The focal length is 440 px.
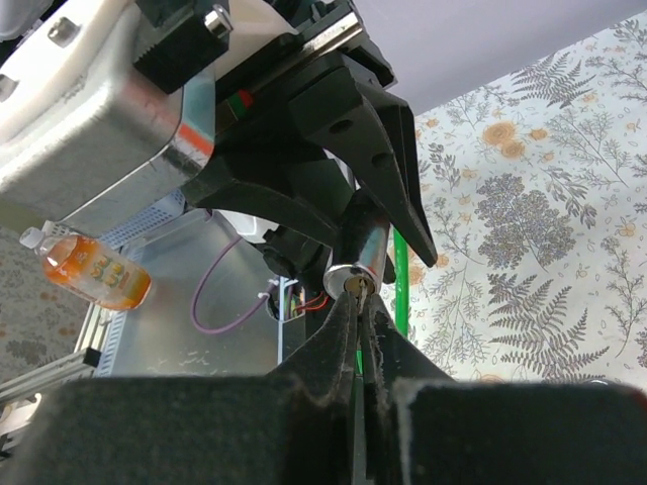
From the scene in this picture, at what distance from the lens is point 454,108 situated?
2.217 feet

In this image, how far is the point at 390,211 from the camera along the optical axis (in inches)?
7.21

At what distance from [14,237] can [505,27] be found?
90.03 inches

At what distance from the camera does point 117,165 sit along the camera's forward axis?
0.291 feet

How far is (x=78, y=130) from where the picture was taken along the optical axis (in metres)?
0.08

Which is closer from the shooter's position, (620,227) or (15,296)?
(620,227)

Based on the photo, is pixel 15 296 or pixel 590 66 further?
pixel 15 296

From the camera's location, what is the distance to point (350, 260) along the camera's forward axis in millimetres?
157

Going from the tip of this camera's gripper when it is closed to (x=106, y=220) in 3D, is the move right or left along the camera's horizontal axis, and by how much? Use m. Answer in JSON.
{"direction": "left", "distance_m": 0.061}

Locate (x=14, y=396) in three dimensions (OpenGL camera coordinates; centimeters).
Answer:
(-55.2, -27.7, -82.9)

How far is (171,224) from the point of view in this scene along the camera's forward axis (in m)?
0.92

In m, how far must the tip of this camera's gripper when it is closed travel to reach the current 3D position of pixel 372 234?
0.03

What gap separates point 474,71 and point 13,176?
2.453ft

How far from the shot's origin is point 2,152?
0.293ft

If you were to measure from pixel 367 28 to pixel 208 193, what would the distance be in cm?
60.4

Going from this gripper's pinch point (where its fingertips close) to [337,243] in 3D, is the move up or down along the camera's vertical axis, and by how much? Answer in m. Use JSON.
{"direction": "up", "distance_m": 0.020}

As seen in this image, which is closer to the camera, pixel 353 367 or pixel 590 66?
pixel 353 367

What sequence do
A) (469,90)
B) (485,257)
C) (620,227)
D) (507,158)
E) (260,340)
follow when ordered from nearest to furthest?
(620,227), (485,257), (507,158), (260,340), (469,90)

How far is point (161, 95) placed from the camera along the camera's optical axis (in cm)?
8.5

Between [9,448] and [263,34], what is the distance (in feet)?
2.85

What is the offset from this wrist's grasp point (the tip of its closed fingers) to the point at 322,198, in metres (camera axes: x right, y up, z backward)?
(-0.013, 0.039, -0.040)

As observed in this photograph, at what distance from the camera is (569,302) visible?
0.42 meters

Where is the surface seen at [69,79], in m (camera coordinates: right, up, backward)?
(-0.044, 0.028, -0.080)

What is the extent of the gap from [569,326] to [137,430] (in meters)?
0.46

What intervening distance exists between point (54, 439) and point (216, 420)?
12 mm

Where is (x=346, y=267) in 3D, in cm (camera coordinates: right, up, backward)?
(0.8, -0.9, -15.6)

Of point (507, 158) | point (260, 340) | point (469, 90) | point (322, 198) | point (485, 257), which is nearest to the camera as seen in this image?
point (322, 198)
